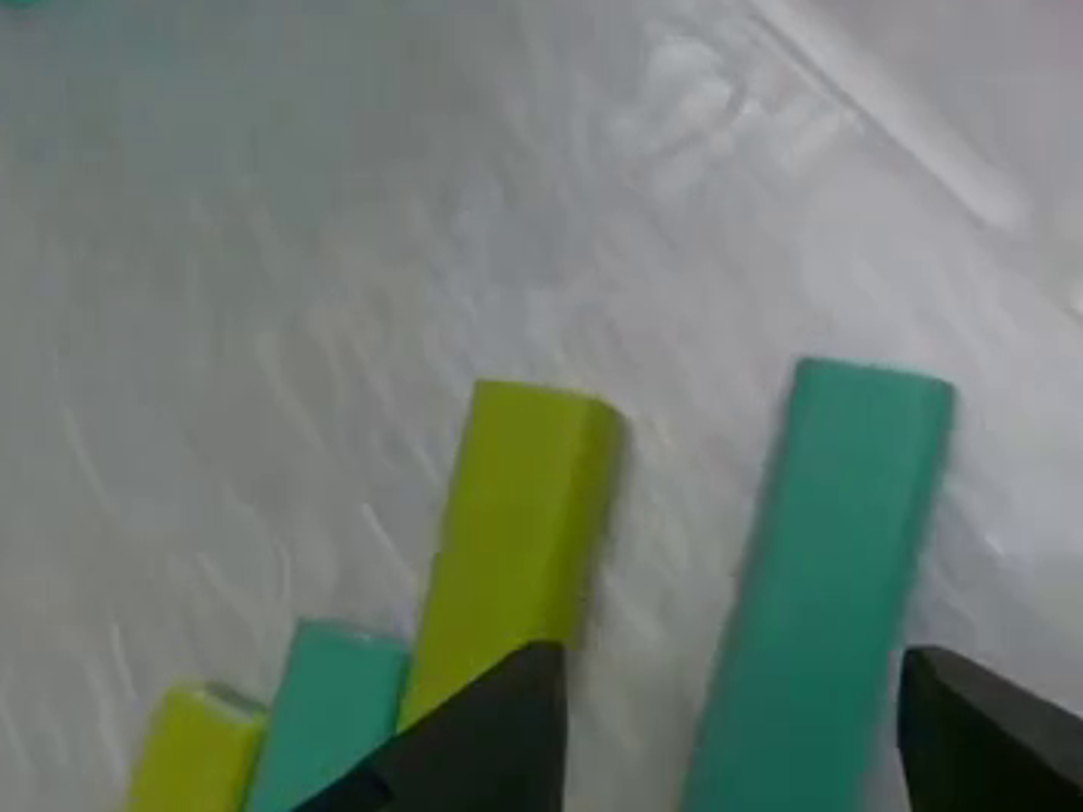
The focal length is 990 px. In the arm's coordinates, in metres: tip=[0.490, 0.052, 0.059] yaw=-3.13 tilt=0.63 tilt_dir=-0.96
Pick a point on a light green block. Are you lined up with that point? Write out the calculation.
Light green block: at (507, 541)
Spot straight below the gripper: (821, 682)
Gap right in the image ≈ -0.051 m
Gap up in the image ≈ 0.023 m
Image right, in the arm's axes = (cos(yaw), sin(yaw)) = (cos(-3.13), sin(-3.13)) = (-1.000, -0.012)
Image up, in the arm's axes = (-sin(yaw), cos(yaw)) = (0.012, -1.000)
Move = gap right * image right + gap up * image up = -0.051 * (-1.000, -0.012) + 0.023 * (0.012, -1.000) = (0.051, -0.022) m
Goal = tip + move = (0.490, 0.052) + (0.051, -0.022) = (0.541, 0.030) m
Distance to move = sqrt(0.051^2 + (-0.022)^2) = 0.056 m
Lined up (within 0.02 m)? 0.056 >= 0.02, so no
